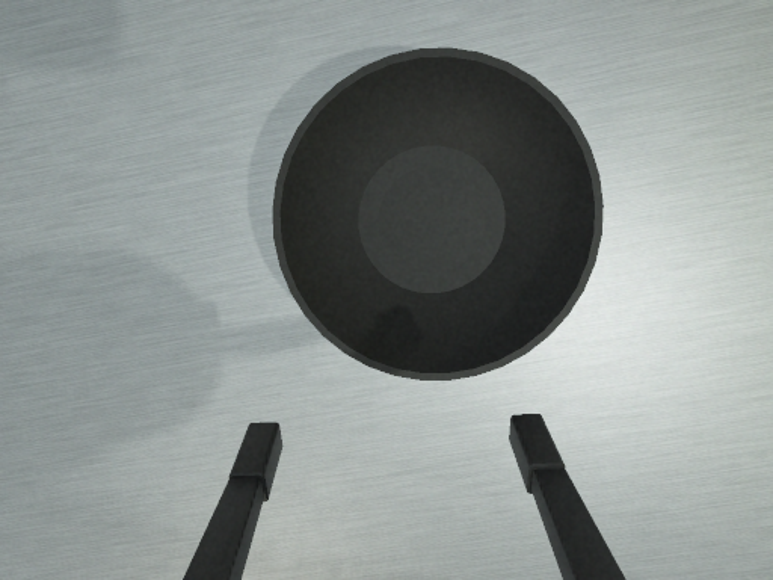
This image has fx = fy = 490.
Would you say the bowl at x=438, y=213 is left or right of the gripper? right
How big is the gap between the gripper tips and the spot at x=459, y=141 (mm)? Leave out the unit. 128
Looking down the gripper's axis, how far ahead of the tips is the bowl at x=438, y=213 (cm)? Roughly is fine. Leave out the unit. 10
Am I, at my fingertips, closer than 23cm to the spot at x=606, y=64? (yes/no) yes
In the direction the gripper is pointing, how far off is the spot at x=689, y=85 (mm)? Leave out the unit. 112
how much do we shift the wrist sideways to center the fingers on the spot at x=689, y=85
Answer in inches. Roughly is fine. 5 right
